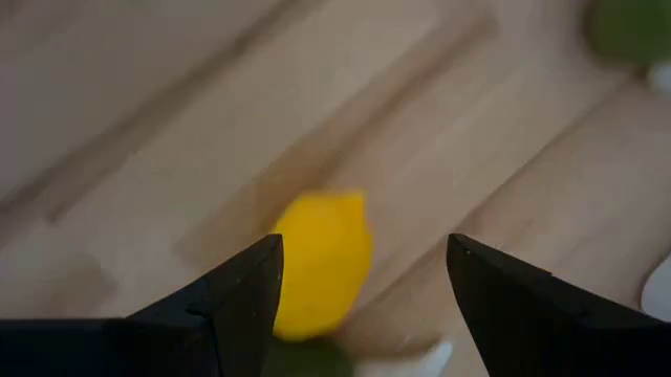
Seen from the camera, the point at x=326, y=17 lies at a depth of 0.158 metres.
Relative to the camera, the point at x=556, y=257 sits at a depth of 0.212 metres.
From the camera's viewpoint, the closer of the point at x=374, y=280 and the point at x=271, y=59 is the point at x=271, y=59.
Of the point at x=390, y=164 and the point at x=604, y=258, nearest the camera position is the point at x=390, y=164.
The point at x=566, y=325 lies at roughly 0.059 metres from the camera.
The straight-line distance between the point at x=271, y=59 and the point at x=326, y=17 is 0.033 metres.
